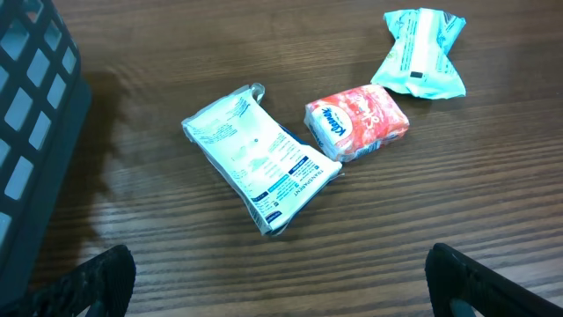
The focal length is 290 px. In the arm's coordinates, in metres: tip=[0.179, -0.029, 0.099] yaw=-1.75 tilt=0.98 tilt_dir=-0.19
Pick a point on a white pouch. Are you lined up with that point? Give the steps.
White pouch: at (276, 171)
Where the gripper would land, going straight down: (278, 292)
Gap right in the picture ≈ -0.002 m
Gap up in the picture ≈ 0.080 m
Picture right, in the arm's axes = (cos(yaw), sin(yaw)) = (cos(-1.75), sin(-1.75)) = (-0.178, -0.984)
Picture up, in the arm's axes = (-sin(yaw), cos(yaw)) = (0.984, -0.178)
Move = gap right · picture right + gap up · picture up = -0.002 · (-0.178, -0.984) + 0.080 · (0.984, -0.178) = (0.079, -0.012) m
Goal = tip + move = (0.179, -0.029) + (0.079, -0.012) = (0.258, -0.041) m
Distance to move = √(0.079² + (-0.012)²) = 0.080 m
Lined up (within 0.02 m)? 0.080 ≥ 0.02, so no
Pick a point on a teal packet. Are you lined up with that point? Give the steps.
Teal packet: at (417, 73)
Where the gripper would land, going straight down: (278, 292)
Gap right in the picture ≈ 0.129 m
Gap up in the picture ≈ 0.186 m
Picture right, in the arm's axes = (cos(yaw), sin(yaw)) = (cos(-1.75), sin(-1.75)) = (-0.178, -0.984)
Picture up, in the arm's axes = (-sin(yaw), cos(yaw)) = (0.984, -0.178)
Move = gap right · picture right + gap up · picture up = 0.129 · (-0.178, -0.984) + 0.186 · (0.984, -0.178) = (0.160, -0.160) m
Goal = tip + move = (0.179, -0.029) + (0.160, -0.160) = (0.339, -0.189) m
Distance to move = √(0.160² + (-0.160)²) = 0.226 m
Lined up (within 0.02 m)? 0.226 ≥ 0.02, so no
